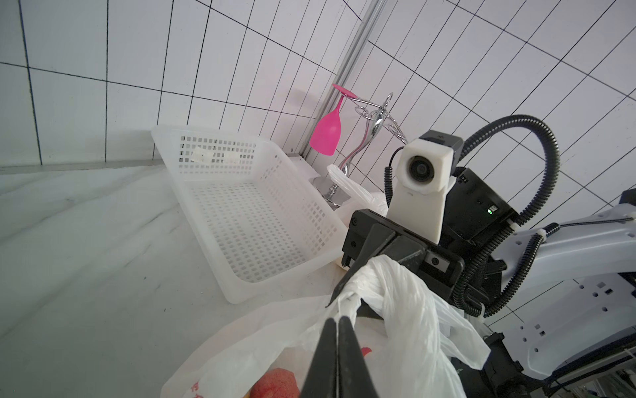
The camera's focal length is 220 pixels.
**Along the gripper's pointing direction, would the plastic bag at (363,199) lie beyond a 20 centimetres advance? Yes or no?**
Yes.

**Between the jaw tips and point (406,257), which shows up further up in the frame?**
Point (406,257).

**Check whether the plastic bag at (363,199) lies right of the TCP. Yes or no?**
Yes.

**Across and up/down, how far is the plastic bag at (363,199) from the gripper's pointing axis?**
7.3 centimetres right; 12.6 centimetres down.

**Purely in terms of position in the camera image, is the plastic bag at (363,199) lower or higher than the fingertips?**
Higher.

